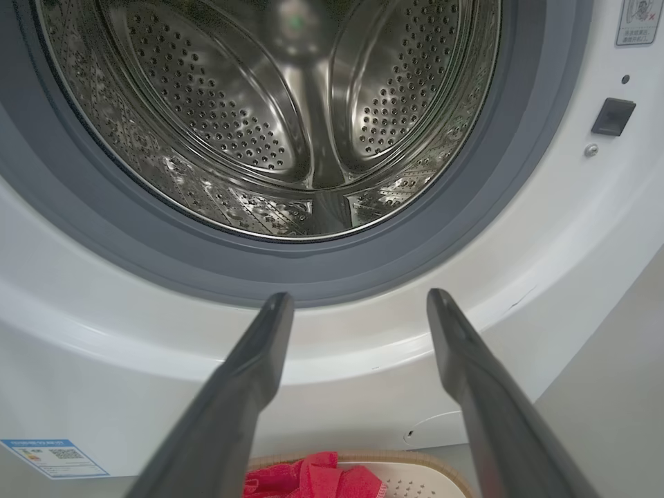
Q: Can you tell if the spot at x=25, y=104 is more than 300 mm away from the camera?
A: No
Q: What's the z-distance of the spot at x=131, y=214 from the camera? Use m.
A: Around 0.250 m
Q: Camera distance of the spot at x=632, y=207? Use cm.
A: Around 20.8 cm
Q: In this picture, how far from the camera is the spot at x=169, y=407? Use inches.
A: Around 12.3 in
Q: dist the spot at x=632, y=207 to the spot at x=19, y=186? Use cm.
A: Around 38.6 cm
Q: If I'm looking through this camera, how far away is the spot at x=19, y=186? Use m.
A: Around 0.204 m
